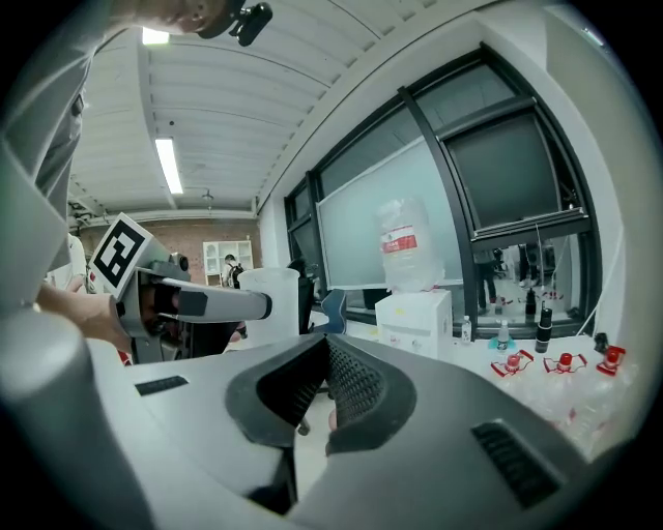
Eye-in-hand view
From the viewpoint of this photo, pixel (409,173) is 1.16 metres away.
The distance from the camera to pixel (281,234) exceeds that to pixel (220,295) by 2.81 metres.
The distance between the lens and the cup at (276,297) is 0.15 metres.
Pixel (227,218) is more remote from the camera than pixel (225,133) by 1.73 metres.
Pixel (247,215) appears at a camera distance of 3.27 metres.
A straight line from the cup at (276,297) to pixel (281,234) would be 2.96 metres long.
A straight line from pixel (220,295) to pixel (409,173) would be 1.54 metres long.
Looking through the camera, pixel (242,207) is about 3.29 metres away.
